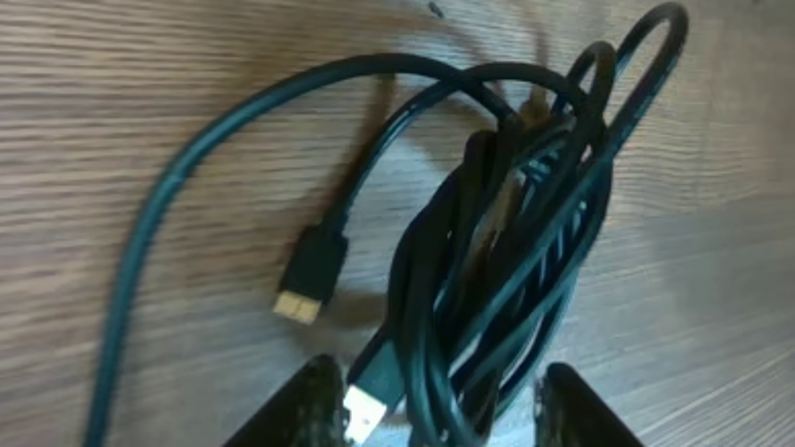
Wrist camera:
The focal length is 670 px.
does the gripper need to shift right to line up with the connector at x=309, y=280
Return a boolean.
False
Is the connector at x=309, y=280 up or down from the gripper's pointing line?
Down
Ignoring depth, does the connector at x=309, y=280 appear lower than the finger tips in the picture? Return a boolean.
False
